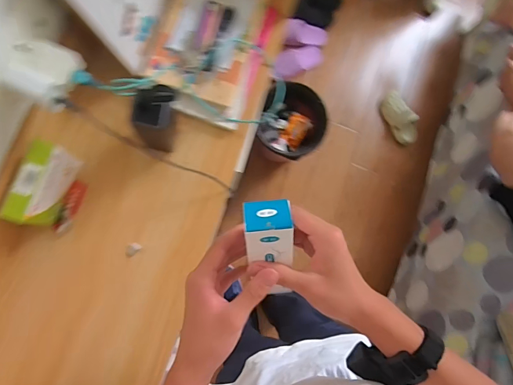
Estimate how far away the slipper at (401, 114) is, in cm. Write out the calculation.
Edges: (386, 93), (414, 141)
Real span across the line of sight ≈ 25.5 cm
Span in pixels = √((414 - 386)² + (141 - 93)²) = 56 px
Focal length ≈ 360 px
Depth = focal length × real span / span in pixels = 360 × 25.5 / 56 = 163.9 cm
